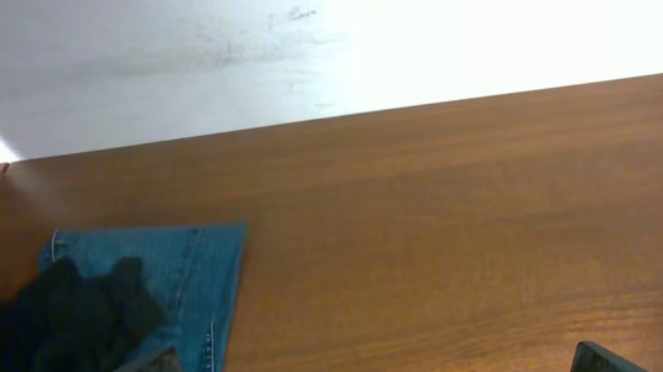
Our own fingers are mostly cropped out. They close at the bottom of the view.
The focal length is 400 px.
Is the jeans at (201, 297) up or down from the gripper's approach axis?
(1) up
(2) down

2

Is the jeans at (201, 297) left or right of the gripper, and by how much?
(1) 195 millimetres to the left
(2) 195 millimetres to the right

1

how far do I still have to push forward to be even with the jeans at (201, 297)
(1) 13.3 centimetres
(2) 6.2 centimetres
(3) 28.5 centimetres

3

